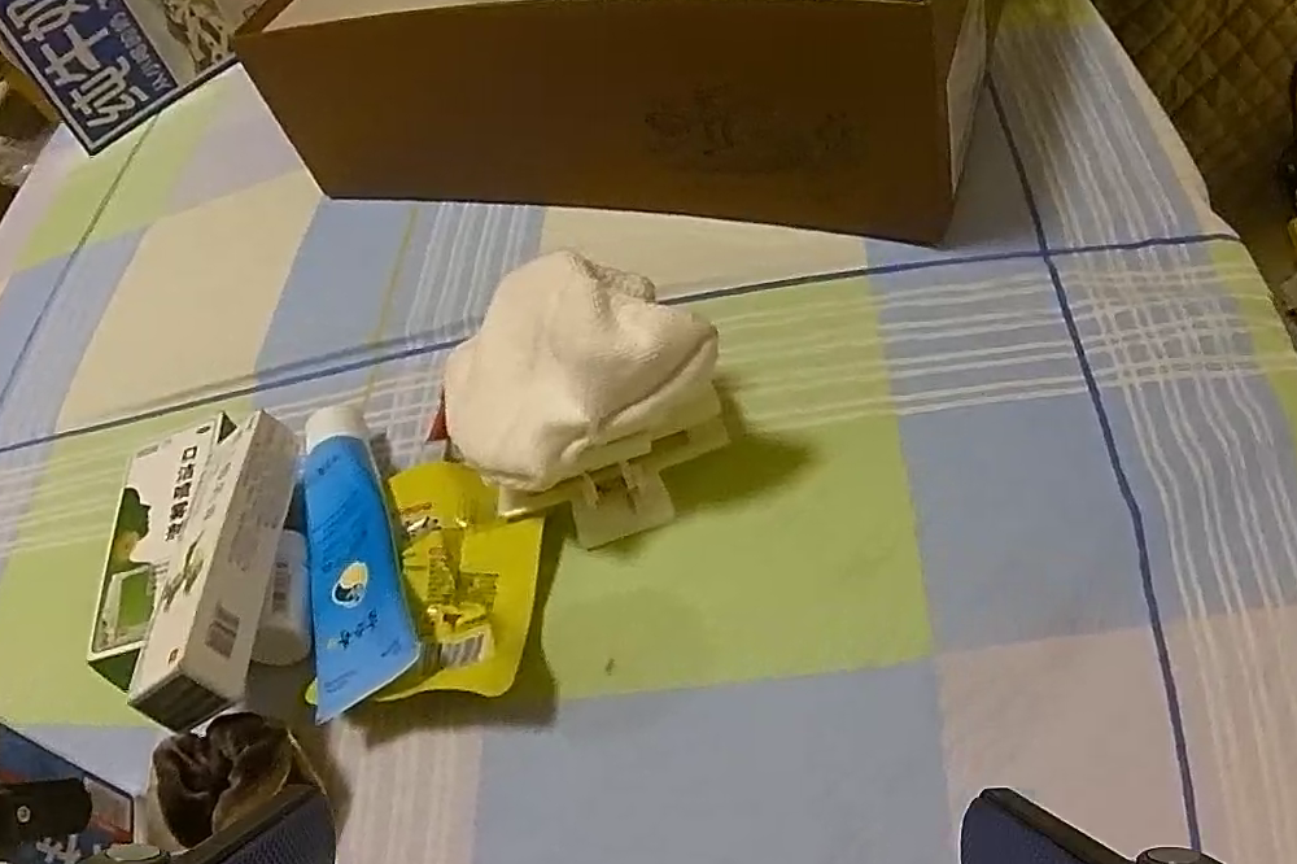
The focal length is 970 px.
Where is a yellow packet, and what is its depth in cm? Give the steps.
Location: (472, 571)
Endpoints: (403, 580), (537, 585)
Apparent size = sqrt((537 - 403)^2 + (585 - 580)^2) = 134 px
Physical size: about 4.7 cm
Distance = focal length * physical size / apparent size = 970 * 4.7 / 134 = 34.0 cm
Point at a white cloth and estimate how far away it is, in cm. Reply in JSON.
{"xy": [573, 360], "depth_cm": 29.6}
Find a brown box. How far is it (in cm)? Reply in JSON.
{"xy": [732, 9], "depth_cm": 30.6}
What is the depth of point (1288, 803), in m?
0.239
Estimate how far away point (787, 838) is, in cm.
27.9
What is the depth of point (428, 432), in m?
0.398
